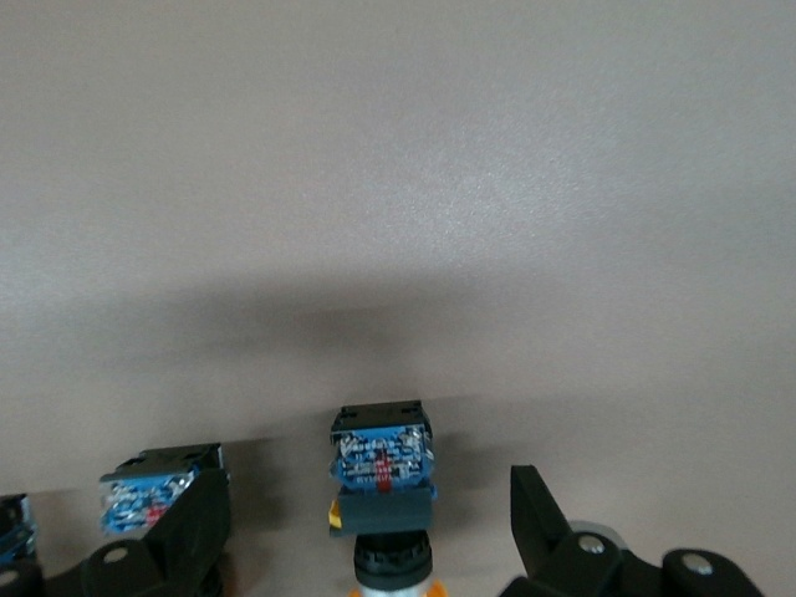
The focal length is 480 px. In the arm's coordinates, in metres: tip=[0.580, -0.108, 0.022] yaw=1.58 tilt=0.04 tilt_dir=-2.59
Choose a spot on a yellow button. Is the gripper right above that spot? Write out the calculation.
Yellow button: at (335, 514)
Spot straight below the gripper: (371, 463)
Gap right in the image ≈ -0.014 m
Gap up in the image ≈ -0.021 m
Image right, in the arm's axes = (cos(yaw), sin(yaw)) = (cos(1.58), sin(1.58)) = (-0.009, 1.000)
Image up, in the arm's axes = (-sin(yaw), cos(yaw)) = (-1.000, -0.009)
Move = gap right * image right + gap up * image up = -0.014 * (-0.009, 1.000) + (-0.021) * (-1.000, -0.009) = (0.021, -0.014) m
Goal = tip + move = (0.580, -0.108) + (0.021, -0.014) = (0.601, -0.122) m
Distance to move = sqrt(0.021^2 + (-0.014)^2) = 0.025 m
Lined up (within 0.02 m)? 0.025 >= 0.02, so no
